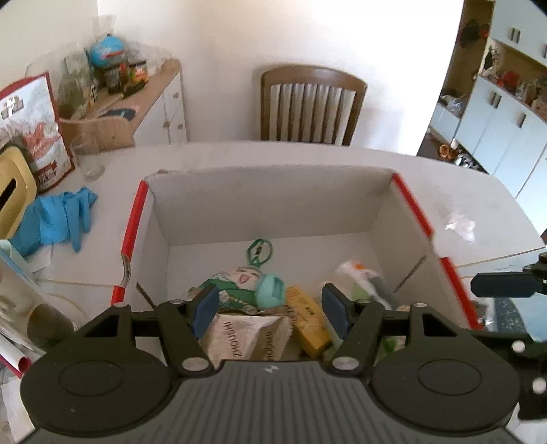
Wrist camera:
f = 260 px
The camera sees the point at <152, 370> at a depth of 0.052 m.
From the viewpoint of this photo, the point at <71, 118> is 0.466 m away.
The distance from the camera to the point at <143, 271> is 0.203 m.
